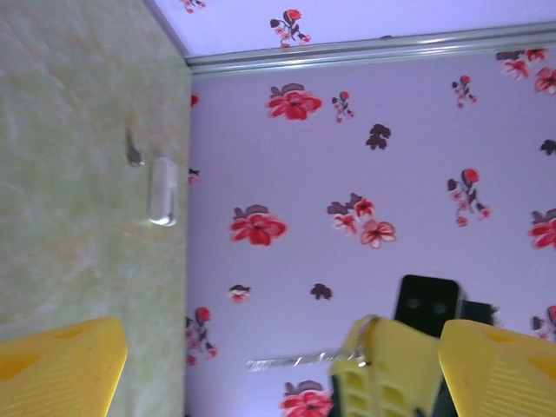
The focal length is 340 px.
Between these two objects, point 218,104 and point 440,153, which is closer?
point 440,153

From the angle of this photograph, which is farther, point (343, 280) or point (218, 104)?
point (218, 104)

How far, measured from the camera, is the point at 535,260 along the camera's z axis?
631 mm

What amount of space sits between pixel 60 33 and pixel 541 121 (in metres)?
0.806

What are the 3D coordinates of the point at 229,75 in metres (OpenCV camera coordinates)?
(-0.108, -0.297, 0.760)

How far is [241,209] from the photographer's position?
0.717 m

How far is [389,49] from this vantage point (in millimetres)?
696

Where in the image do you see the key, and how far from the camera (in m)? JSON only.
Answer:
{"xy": [300, 359], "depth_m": 0.654}

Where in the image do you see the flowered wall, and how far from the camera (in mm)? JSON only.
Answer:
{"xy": [391, 130], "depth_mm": 700}

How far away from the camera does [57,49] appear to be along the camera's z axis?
353mm

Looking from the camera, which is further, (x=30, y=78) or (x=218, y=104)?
(x=218, y=104)

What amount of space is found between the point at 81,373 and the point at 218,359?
26.25 inches

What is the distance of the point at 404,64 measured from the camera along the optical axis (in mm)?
713

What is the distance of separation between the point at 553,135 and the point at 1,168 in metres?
0.860

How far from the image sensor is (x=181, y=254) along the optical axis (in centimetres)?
64.5

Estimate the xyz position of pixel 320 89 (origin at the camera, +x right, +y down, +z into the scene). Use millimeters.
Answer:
(90, -254, 731)

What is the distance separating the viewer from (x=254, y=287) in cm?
69.2

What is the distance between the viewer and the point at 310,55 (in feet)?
2.360

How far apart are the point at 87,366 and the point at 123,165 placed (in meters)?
0.436
